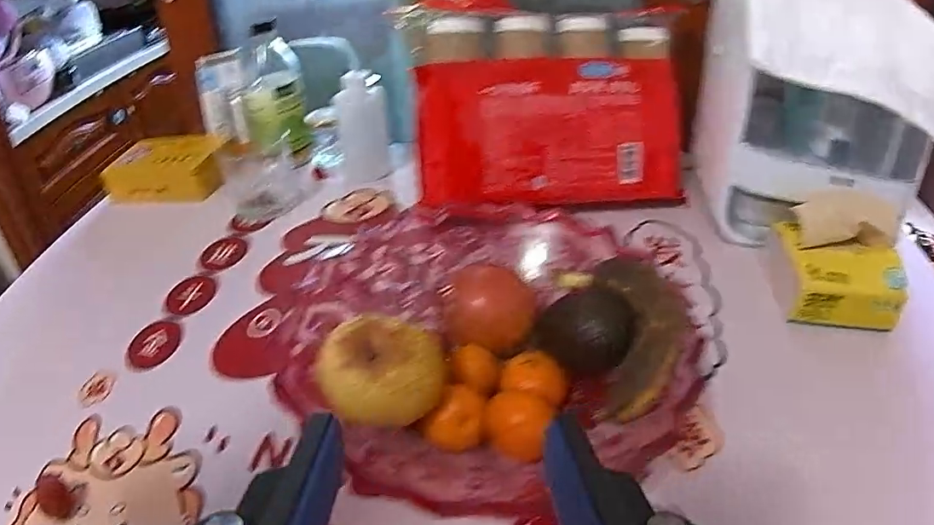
Is the red apple at column 490, row 307 thinner than 10 cm in width?
1. No 2. Yes
-> 2. Yes
Horizontally in the photo, is the path from the yellow apple at column 379, row 371 to the browned banana at column 654, row 339 to the right or to the left?
1. right 2. left
-> 1. right
In this image, would the yellow apple at column 379, row 371 be right or left of the dark avocado at column 584, row 332?
1. left 2. right
-> 1. left
in the frame, does the browned banana at column 654, row 339 sit left or right of the red apple at column 490, row 307?
1. right 2. left
-> 1. right
Is a gripper opening of 10 cm too small to fit around the yellow apple at column 379, row 371?
1. Yes 2. No
-> 2. No
